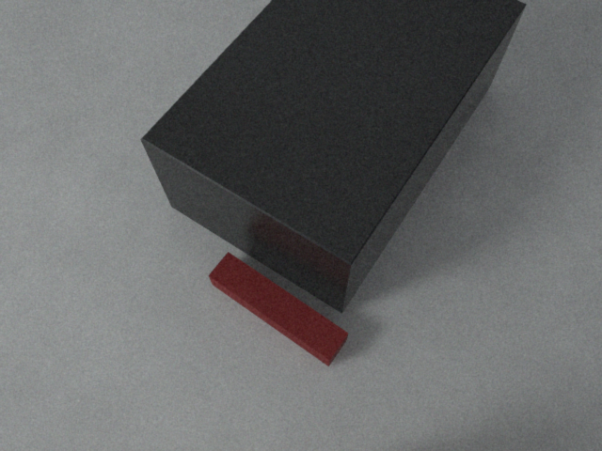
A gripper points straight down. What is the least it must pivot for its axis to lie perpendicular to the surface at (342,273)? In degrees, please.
90 degrees
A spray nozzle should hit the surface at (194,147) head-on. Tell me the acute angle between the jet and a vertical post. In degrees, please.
0 degrees
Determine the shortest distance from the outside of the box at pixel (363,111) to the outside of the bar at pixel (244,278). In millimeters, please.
9 mm
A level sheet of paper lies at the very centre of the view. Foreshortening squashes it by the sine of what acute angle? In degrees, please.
64 degrees
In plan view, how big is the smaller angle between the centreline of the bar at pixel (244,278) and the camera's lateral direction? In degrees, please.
35 degrees
